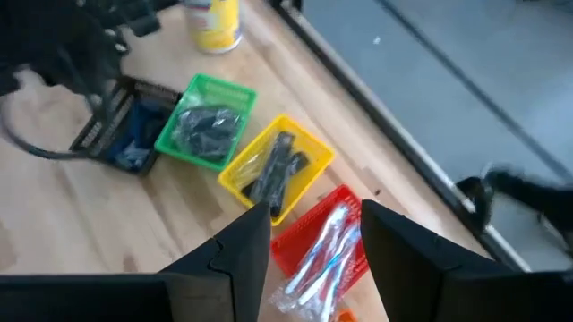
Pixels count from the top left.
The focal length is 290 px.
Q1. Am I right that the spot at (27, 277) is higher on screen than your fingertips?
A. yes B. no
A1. B

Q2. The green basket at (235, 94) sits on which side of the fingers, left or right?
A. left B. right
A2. A

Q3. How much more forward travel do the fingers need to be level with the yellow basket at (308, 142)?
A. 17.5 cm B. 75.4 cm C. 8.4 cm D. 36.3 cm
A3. D

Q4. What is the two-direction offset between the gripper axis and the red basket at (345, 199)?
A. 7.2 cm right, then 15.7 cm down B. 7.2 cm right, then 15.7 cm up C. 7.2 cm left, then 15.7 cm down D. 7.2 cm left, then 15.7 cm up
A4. A

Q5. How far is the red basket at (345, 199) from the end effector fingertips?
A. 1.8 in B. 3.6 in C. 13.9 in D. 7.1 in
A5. C

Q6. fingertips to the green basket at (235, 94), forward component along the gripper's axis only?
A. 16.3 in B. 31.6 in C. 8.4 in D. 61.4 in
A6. A

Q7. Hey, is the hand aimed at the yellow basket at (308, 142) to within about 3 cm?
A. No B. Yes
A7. A

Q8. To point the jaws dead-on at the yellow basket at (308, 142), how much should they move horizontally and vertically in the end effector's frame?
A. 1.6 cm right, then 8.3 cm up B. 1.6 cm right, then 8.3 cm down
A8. B

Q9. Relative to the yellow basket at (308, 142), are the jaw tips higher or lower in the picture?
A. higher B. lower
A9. B

